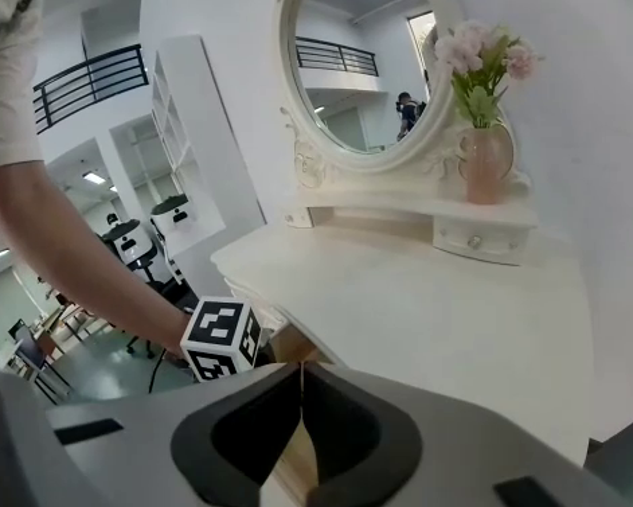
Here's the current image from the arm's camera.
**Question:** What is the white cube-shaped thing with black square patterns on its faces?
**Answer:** A marker cube

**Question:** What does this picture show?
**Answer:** A gripper's view of a white vanity table with a mirror and a vase of flowers, with a person's arm reaching in from the left.

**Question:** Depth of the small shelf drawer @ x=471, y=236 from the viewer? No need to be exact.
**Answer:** 0.32 m.

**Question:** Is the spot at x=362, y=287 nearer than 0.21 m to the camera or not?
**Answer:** No.

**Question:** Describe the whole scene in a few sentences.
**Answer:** A white dressing table with a mirror stands against a pale wall, with a vase of pink flowers on its raised shelf. On the left, a person's arm reaches down beside the table, near a cube with black-and-white markers. Behind it is a bright room with chairs, desks and an upper level with a black railing, and a gripper's dark jaws are at the bottom of the view.

